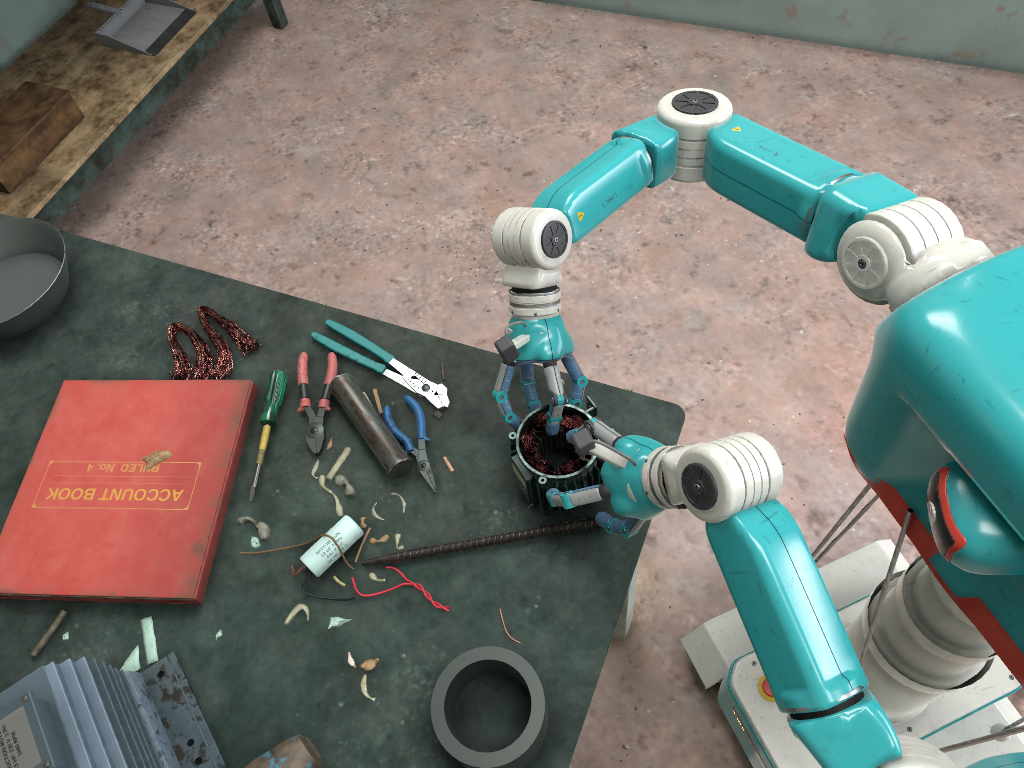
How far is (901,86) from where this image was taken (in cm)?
253.6

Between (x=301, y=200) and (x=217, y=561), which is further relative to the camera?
(x=301, y=200)

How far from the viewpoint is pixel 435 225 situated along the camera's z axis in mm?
2408

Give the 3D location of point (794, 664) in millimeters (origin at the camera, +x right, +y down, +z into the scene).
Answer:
(223, 221, 637)

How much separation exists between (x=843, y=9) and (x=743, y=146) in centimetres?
201.5

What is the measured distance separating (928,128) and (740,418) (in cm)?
119.2

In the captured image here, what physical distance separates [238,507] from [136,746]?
11.72 inches

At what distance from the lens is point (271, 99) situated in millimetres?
2803

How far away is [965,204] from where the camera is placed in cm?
225.7

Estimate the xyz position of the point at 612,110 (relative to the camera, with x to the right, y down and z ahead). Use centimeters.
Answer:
(32.4, -88.1, 260.5)

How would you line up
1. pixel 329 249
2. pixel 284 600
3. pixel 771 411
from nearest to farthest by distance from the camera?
pixel 284 600
pixel 771 411
pixel 329 249

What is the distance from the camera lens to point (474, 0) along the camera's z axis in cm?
300.1

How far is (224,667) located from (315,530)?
0.592 feet

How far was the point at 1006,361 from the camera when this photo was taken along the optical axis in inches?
26.89

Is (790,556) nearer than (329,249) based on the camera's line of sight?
Yes

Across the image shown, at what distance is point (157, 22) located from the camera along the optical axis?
8.785ft

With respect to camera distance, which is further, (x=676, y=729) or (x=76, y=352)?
(x=676, y=729)

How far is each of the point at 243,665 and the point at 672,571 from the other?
1.097m

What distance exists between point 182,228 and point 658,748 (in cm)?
199.6

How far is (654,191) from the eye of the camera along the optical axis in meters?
2.397

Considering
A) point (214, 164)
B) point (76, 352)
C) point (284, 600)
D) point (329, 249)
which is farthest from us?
point (214, 164)

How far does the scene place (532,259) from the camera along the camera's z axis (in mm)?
879

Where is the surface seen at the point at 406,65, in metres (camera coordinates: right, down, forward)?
(-0.370, -1.116, 2.832)
